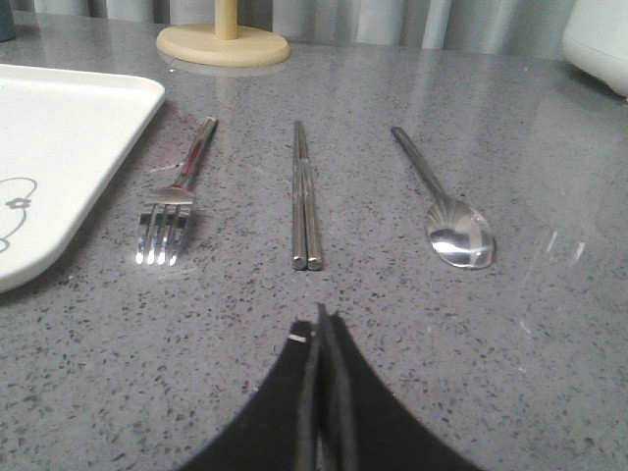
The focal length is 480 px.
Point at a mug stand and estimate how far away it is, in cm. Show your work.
Position in the image: (224, 44)
Opposite edges: (159, 33), (276, 33)
Apparent size = 276 - 159 = 117 px
True size ≈ 13.7 cm
Distance from the camera = focal length * true size / apparent size = 480 * 13.7 / 117 = 56.2 cm
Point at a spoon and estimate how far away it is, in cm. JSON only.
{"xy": [446, 210], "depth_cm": 29.1}
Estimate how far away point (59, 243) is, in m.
0.21
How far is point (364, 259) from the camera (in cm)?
24.3
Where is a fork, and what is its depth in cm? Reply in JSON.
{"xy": [178, 196], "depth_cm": 25.1}
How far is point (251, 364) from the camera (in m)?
0.18
